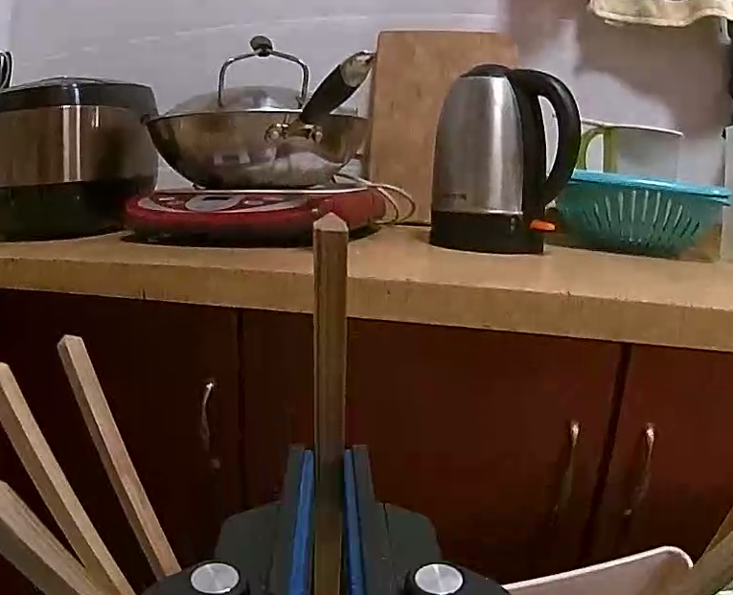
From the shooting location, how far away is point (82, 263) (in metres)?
0.59

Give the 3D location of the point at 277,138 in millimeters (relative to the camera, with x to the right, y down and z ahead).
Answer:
(-109, -198, 710)

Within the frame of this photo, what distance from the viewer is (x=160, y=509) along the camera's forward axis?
0.65 meters

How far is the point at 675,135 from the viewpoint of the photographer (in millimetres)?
776

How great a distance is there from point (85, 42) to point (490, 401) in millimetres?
1199

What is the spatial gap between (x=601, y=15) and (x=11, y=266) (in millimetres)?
978

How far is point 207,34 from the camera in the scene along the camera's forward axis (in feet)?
3.61

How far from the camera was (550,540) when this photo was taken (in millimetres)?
546

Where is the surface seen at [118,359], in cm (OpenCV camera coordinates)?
(-27.5, 6.8, 61.4)

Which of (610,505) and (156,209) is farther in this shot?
(156,209)

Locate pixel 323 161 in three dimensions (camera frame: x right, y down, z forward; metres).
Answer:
(-0.057, -0.183, 0.781)

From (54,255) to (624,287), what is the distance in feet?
2.06

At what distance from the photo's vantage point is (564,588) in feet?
0.62

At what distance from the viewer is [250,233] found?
2.190 ft

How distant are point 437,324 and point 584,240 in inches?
16.47

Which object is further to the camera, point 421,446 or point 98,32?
point 98,32

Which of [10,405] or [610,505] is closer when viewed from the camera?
[10,405]

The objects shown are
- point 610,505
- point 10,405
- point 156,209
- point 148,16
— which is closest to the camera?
point 10,405

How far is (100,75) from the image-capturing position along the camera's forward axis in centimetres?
116.8

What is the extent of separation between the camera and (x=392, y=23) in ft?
3.36

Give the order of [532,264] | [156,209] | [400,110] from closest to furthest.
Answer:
[532,264] < [156,209] < [400,110]

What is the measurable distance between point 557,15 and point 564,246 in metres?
0.47

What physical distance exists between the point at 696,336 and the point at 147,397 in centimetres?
55.9
